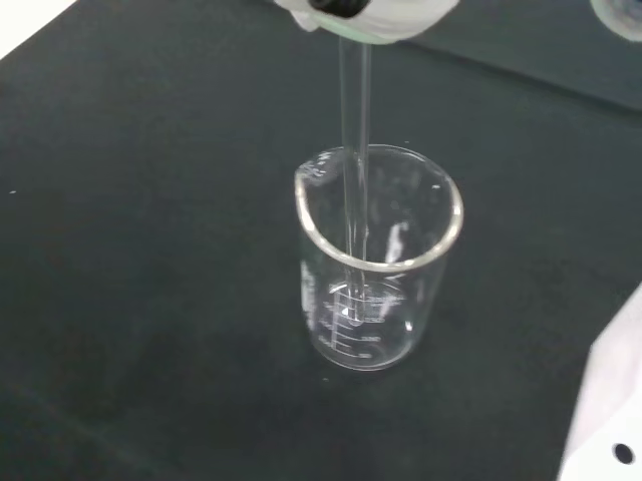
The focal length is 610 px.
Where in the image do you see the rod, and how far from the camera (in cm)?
[354, 150], 27.7 cm

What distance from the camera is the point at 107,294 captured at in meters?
0.34

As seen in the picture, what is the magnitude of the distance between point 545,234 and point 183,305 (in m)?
0.22

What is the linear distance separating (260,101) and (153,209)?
0.389ft

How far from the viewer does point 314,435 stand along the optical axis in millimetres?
292

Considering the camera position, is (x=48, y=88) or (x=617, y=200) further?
(x=48, y=88)

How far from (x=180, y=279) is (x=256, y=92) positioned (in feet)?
0.55

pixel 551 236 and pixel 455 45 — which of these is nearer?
pixel 551 236

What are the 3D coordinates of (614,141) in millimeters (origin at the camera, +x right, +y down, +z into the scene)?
(200, -69, 425)

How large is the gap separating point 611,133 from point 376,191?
23.2 cm

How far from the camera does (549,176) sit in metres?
0.40

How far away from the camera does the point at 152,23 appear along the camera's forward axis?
0.49 metres

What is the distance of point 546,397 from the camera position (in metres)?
0.31

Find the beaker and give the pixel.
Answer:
(379, 263)

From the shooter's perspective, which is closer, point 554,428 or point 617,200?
point 554,428

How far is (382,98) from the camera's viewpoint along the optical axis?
44.5 cm

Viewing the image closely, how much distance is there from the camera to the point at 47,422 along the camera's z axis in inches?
11.48

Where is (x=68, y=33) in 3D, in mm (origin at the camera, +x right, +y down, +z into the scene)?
(-197, -161, 477)

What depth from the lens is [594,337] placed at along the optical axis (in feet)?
1.08
